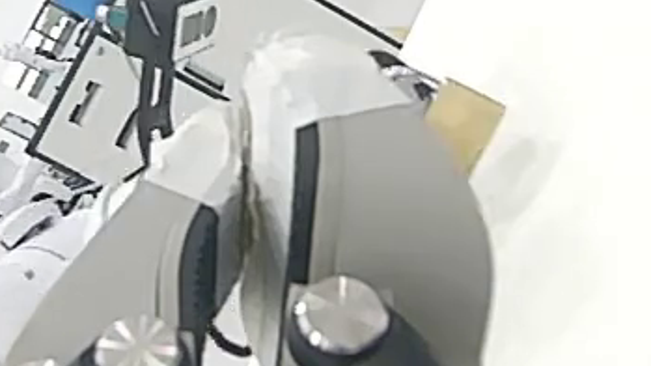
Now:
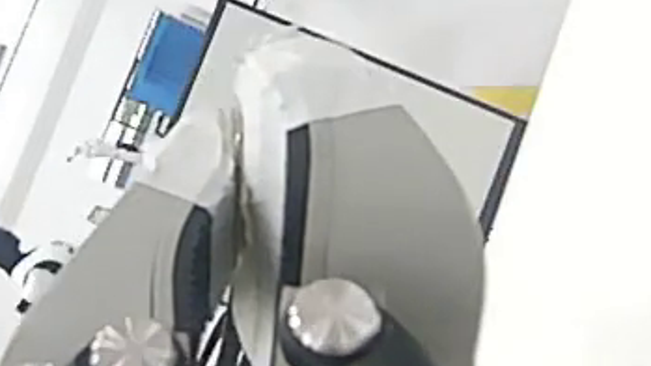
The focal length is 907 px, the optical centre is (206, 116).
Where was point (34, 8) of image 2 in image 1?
out of view
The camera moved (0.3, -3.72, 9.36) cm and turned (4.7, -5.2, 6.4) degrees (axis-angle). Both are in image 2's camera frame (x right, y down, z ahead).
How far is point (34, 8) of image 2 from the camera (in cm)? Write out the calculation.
In image 1: out of view, so can't triangulate
Estimated depth ≈ 638.1 cm
